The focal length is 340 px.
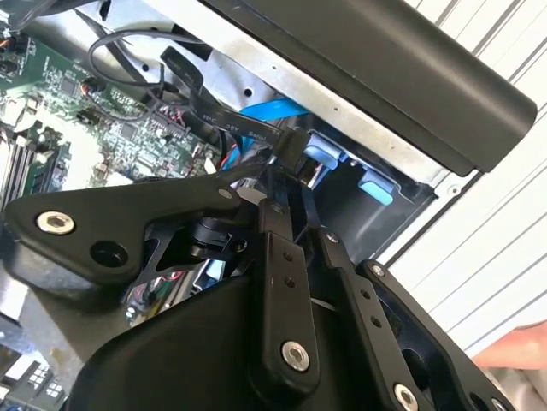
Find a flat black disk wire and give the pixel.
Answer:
(218, 116)

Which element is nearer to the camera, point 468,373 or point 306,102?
point 468,373

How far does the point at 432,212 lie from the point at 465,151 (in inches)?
1.16

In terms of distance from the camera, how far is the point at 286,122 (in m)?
0.150

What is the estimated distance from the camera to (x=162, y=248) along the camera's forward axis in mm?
96

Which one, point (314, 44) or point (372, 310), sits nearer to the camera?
point (372, 310)

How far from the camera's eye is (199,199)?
101mm

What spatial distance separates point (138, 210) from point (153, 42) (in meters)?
0.148

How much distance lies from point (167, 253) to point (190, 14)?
0.279 ft

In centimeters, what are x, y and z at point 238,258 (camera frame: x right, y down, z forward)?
(-1.1, 1.8, 11.2)

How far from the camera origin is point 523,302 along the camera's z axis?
359 mm

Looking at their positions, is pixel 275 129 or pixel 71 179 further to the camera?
pixel 71 179

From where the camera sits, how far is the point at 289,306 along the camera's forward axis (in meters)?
0.077

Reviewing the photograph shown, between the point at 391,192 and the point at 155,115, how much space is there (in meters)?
0.219

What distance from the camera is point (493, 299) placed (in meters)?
0.360

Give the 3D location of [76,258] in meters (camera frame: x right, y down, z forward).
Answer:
(-0.038, 0.010, 0.065)

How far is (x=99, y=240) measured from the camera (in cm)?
7.1

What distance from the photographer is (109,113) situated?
29.6cm
